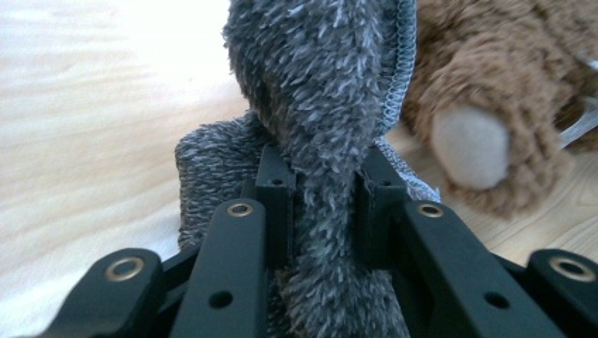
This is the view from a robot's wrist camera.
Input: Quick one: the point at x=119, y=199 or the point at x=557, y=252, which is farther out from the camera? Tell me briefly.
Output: The point at x=119, y=199, by depth.
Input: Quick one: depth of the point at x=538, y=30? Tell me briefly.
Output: 0.191m.
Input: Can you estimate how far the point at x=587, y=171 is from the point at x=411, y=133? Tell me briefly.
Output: Approximately 0.188m.
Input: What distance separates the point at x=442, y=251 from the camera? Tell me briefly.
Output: Around 0.061m.
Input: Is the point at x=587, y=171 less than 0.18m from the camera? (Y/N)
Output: N
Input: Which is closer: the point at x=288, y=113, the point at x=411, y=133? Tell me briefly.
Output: the point at x=288, y=113
